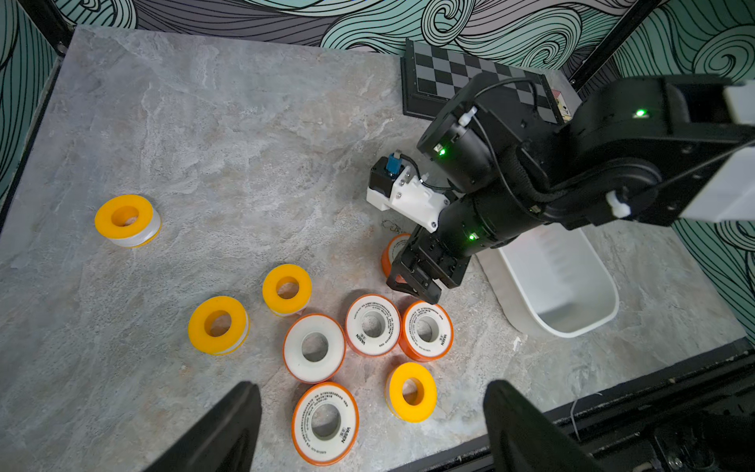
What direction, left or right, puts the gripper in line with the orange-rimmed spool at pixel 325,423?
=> left
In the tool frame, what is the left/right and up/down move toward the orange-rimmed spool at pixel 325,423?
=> 5.5 cm left, then 22.4 cm down
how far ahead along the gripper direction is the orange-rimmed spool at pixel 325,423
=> approximately 11.9 cm
